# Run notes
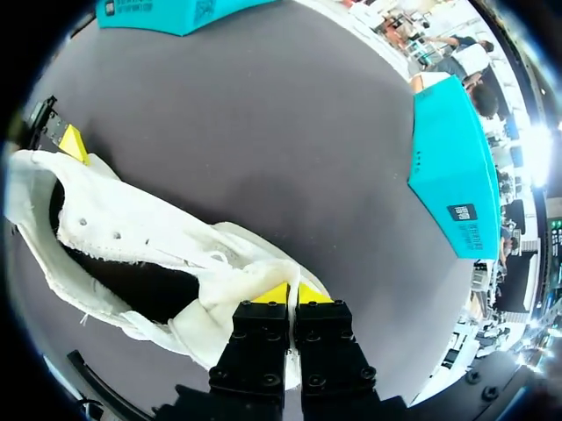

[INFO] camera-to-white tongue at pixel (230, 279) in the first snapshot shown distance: 4.5 inches.
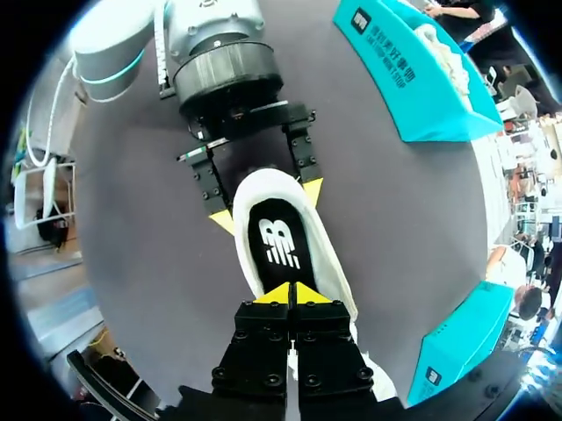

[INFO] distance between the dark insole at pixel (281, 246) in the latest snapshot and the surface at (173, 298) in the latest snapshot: 7.1 inches.
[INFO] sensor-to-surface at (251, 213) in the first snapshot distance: 6.3 inches.
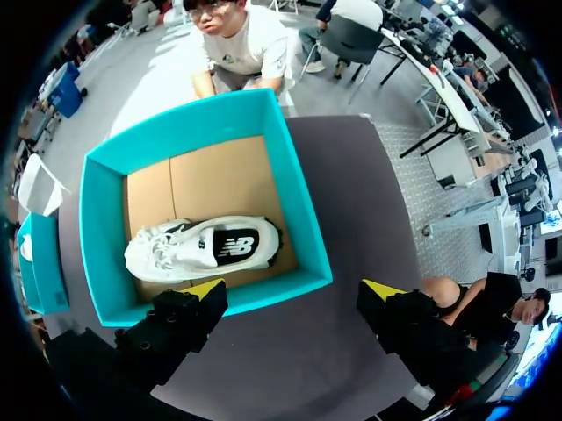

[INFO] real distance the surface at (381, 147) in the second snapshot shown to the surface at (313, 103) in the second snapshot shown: 4.8 inches.
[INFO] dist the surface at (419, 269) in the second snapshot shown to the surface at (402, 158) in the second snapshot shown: 7.6 inches.
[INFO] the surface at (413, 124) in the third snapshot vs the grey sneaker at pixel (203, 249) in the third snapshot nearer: The grey sneaker at pixel (203, 249) in the third snapshot.
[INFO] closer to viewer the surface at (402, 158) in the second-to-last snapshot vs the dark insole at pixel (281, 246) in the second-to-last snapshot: The dark insole at pixel (281, 246) in the second-to-last snapshot.
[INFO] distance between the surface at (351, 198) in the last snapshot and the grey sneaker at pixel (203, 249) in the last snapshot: 12.4 inches.
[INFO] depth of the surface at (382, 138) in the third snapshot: 58.3 inches.
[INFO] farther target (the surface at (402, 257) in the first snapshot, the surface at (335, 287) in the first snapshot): The surface at (402, 257) in the first snapshot.
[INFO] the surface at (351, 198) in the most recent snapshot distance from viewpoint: 15.6 inches.
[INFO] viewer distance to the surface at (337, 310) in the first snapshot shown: 3.1 inches.
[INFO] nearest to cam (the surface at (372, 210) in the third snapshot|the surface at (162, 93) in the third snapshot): The surface at (372, 210) in the third snapshot.
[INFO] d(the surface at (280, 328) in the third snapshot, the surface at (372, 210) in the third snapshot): 12.9 inches.
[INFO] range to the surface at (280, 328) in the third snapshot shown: 12.4 inches.
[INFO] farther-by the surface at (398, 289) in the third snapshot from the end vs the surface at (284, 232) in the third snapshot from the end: 2.5 inches.
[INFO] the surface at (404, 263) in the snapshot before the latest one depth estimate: 10.0 inches.
